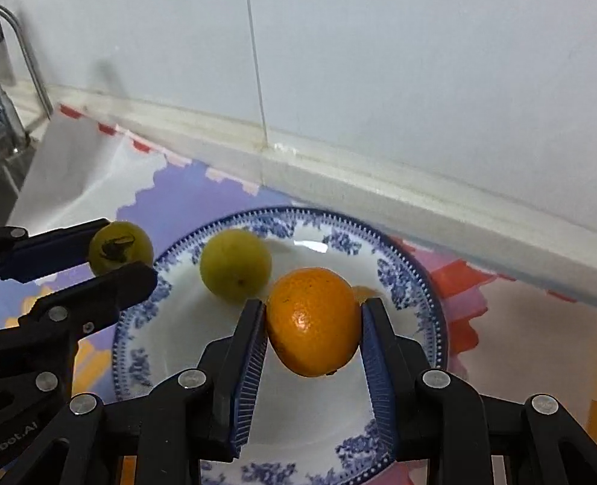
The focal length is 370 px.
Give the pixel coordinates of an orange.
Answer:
(314, 320)

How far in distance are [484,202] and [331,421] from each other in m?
0.174

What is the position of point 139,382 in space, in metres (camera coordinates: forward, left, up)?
(0.211, 0.101, -0.091)

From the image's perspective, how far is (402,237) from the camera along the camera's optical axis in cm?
28.0

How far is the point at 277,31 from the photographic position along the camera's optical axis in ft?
0.746

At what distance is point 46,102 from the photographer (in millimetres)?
506

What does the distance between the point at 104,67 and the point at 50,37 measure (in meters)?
0.156

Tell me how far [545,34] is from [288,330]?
7.42 inches

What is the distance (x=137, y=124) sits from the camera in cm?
37.6

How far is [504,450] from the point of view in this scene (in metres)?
0.060

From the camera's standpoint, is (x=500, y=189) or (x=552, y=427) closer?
(x=552, y=427)

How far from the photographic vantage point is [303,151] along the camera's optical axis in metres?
0.296

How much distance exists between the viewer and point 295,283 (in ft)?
0.364

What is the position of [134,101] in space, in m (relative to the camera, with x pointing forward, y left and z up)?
(0.377, 0.191, 0.159)

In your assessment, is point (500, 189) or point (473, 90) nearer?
point (473, 90)

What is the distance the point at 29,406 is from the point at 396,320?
20.7 cm

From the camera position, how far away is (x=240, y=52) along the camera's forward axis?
0.257m
